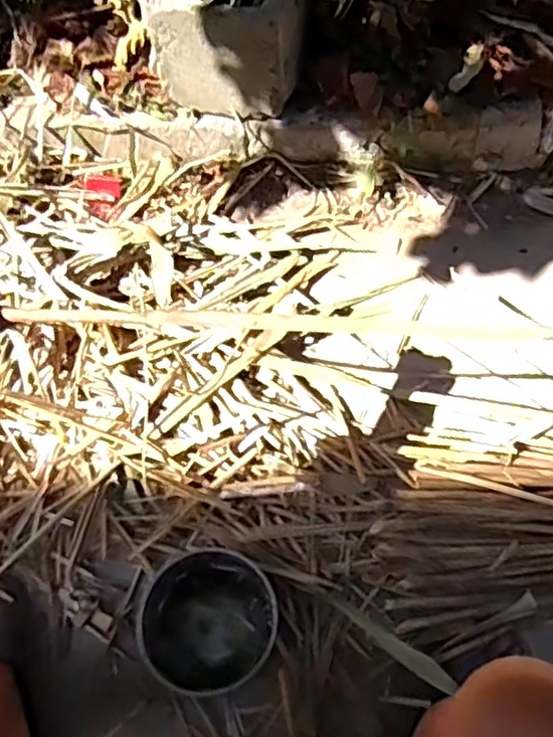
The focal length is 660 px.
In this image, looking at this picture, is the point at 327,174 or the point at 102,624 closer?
the point at 102,624

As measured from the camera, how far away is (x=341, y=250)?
110.9 cm

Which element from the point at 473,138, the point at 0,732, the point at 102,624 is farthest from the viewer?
the point at 473,138

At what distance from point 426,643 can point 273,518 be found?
248 mm

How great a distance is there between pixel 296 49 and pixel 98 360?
60.2cm

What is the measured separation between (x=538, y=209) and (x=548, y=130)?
5.09 inches

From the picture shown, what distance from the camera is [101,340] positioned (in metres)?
0.973

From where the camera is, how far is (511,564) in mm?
784

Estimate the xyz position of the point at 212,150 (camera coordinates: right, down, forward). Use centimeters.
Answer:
(-11.2, -38.6, 117.4)

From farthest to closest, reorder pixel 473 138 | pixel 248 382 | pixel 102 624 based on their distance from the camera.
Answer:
pixel 473 138 > pixel 248 382 > pixel 102 624

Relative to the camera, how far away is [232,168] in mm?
1169

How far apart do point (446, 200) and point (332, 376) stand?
397 mm

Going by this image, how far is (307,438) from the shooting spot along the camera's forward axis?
93.8 centimetres

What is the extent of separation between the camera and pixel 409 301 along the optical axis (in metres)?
1.053

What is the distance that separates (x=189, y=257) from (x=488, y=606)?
2.210 ft

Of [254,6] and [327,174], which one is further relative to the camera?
[327,174]

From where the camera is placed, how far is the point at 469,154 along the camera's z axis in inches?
44.17

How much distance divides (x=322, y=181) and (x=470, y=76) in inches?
11.42

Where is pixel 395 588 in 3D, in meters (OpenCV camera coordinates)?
(0.151, 0.278, 0.827)

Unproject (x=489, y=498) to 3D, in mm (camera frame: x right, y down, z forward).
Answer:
(277, 169, 848)

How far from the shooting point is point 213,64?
1.049 meters

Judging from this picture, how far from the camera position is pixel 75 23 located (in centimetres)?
118.7

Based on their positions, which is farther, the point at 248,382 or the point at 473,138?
the point at 473,138
